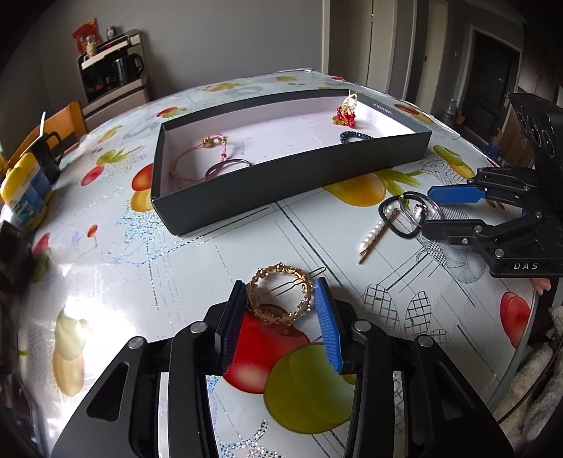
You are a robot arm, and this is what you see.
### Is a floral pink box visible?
No.

### How far is the dark box seen at (281, 175) from the spot at (246, 171)?
The Euclidean distance from the dark box seen at (281, 175) to the spot at (246, 171) measures 1.1 inches.

